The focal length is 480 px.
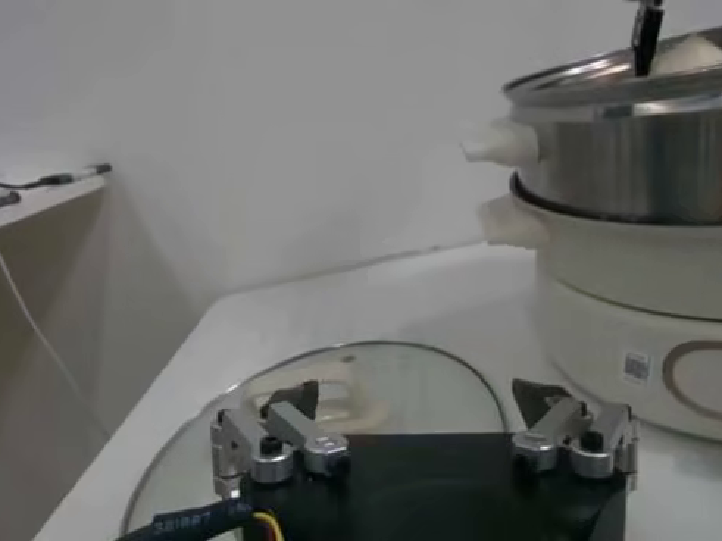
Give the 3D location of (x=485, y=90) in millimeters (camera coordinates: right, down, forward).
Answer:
(159, -228, 603)

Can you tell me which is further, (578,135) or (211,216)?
(211,216)

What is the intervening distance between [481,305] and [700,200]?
30.1 cm

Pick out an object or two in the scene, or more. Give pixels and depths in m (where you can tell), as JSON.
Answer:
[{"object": "glass lid", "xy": [402, 397]}, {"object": "steamer", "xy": [696, 191], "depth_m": 0.221}]

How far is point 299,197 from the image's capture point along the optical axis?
0.674 metres

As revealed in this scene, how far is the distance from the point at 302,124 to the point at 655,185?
48.6 centimetres

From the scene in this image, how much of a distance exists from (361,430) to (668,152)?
252 millimetres

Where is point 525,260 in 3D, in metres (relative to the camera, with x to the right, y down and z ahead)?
(0.203, -0.012, 0.582)

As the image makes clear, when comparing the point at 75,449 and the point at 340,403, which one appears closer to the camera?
the point at 340,403

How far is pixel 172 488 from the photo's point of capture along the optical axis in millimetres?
379

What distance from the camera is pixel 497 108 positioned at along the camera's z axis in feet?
2.002

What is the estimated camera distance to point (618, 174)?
24.6cm

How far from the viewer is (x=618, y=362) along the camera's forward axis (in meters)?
0.297

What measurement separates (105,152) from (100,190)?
0.055 meters

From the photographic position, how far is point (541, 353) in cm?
40.9

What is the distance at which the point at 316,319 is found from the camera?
0.579 m

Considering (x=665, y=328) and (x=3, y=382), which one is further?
(x=3, y=382)

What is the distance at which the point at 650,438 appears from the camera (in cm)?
29.5
